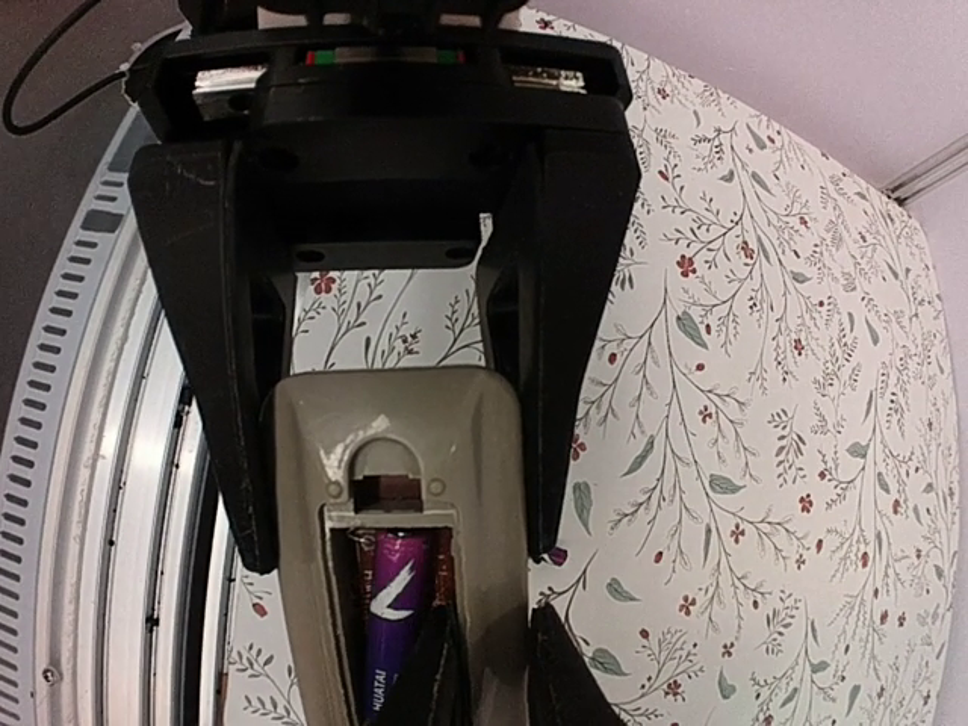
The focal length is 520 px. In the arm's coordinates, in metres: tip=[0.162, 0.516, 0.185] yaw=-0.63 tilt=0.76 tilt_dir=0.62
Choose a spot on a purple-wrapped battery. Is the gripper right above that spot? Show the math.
Purple-wrapped battery: at (401, 558)
Spot straight below the gripper: (493, 623)
Offset right in the image ≈ -0.018 m
Offset up in the image ≈ 0.015 m
Image right, in the arm's axes = (cos(yaw), sin(yaw)) = (cos(-0.63), sin(-0.63)) = (0.808, -0.589)
Image up, in the arm's axes = (-sin(yaw), cos(yaw)) = (0.589, 0.808)
Move = offset right × image right + offset up × image up = -0.018 × (0.808, -0.589) + 0.015 × (0.589, 0.808) = (-0.006, 0.023) m
New position = tip + move = (0.162, 0.516) + (-0.006, 0.023) = (0.156, 0.539) m
Distance to move = √((-0.006)² + 0.023²) = 0.024 m
Lined up (within 0.02 m)? 0.024 ≥ 0.02, so no
